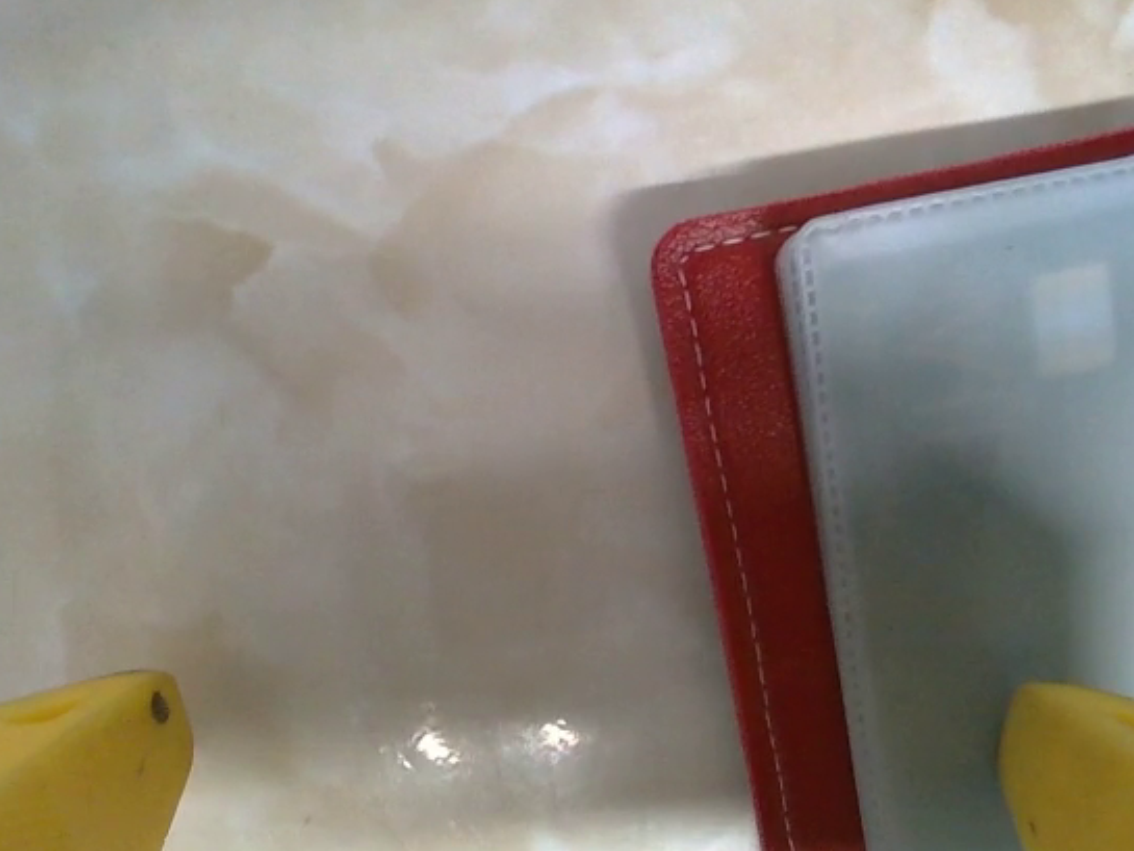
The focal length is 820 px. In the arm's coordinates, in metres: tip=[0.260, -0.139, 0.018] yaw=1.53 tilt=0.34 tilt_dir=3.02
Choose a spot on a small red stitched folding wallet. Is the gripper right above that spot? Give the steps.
Small red stitched folding wallet: pixel (737, 539)
Where the gripper would land: (592, 686)
Offset right in the picture ≈ 0.017 m
Offset up in the picture ≈ 0.021 m
Picture right, in the arm's axes = (cos(yaw), sin(yaw)) = (cos(1.53), sin(1.53)) = (0.041, 0.999)
Picture up, in the arm's axes = (-sin(yaw), cos(yaw)) = (-0.999, 0.041)
Move = offset right * picture right + offset up * picture up = 0.017 * (0.041, 0.999) + 0.021 * (-0.999, 0.041) = (-0.020, 0.018) m
Goal = tip + move = (0.260, -0.139) + (-0.020, 0.018) = (0.240, -0.121) m
Length of the move = sqrt((-0.020)^2 + 0.018^2) = 0.027 m
Lined up (within 0.02 m)? 0.027 >= 0.02, so no
